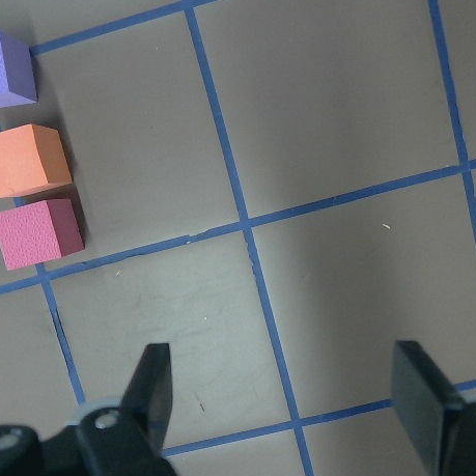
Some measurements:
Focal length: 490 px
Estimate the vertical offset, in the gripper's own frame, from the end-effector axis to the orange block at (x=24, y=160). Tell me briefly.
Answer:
5.1 cm up relative to the gripper axis.
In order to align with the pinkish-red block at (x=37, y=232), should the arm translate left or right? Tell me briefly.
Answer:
Pretty sure it's left.
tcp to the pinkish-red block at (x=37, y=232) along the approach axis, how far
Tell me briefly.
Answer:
32.8 cm or so.
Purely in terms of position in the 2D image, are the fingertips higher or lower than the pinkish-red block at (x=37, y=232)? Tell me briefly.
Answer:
In the 2D image, the fingertips appear lower than the pinkish-red block at (x=37, y=232).
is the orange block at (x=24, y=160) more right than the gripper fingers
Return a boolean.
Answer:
false
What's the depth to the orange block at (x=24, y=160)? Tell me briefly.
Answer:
48.0 cm from the camera.
